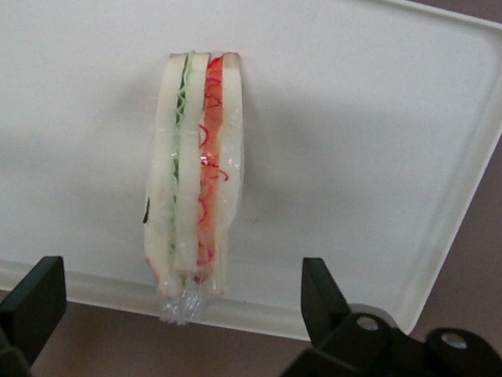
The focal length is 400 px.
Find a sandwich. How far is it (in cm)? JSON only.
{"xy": [194, 181], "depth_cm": 21.8}
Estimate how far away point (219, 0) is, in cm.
25.8
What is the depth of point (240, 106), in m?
0.24
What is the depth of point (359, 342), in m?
0.10
